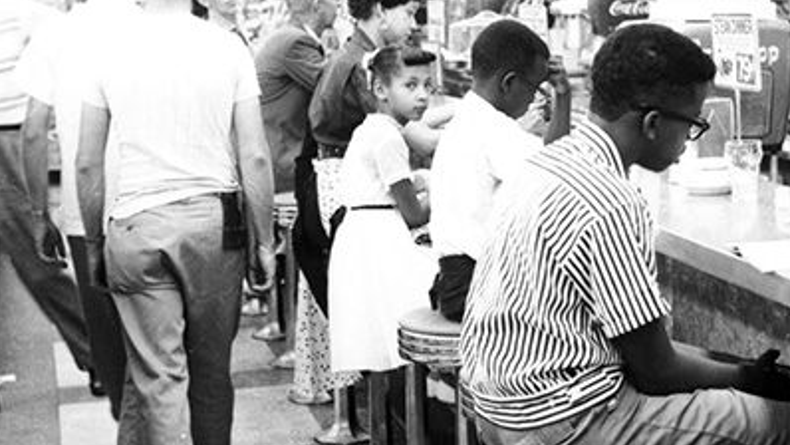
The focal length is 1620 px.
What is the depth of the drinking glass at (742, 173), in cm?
478.9
